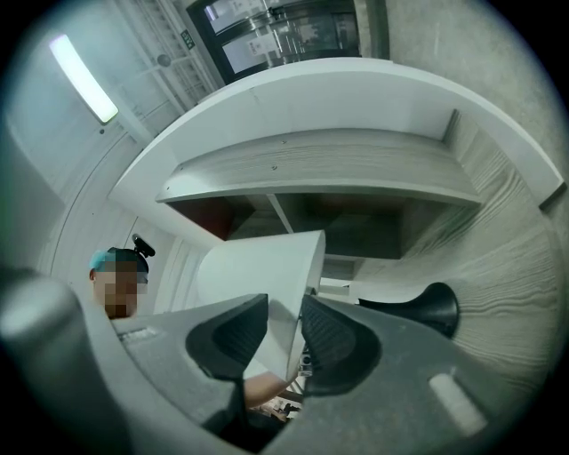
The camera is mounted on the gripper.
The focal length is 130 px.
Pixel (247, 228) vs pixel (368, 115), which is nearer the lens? pixel (368, 115)
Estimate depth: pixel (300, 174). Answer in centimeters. about 14.5 centimeters
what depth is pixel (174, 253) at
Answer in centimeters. about 152.1 centimeters
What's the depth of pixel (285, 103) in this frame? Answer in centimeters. about 15.6 centimeters
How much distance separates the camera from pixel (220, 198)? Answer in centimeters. about 40.3 centimeters
